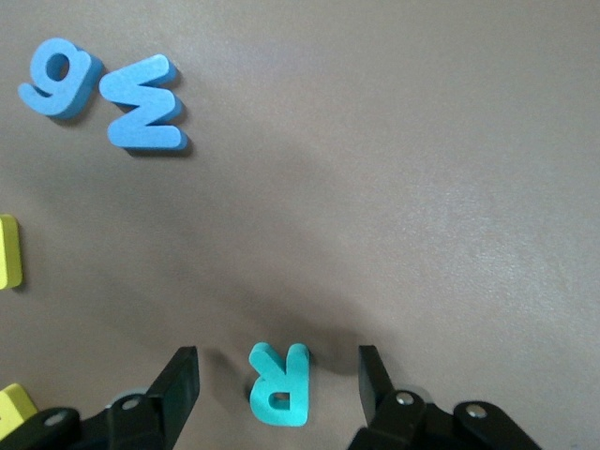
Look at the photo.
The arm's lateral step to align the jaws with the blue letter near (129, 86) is 2.4 in to the left.
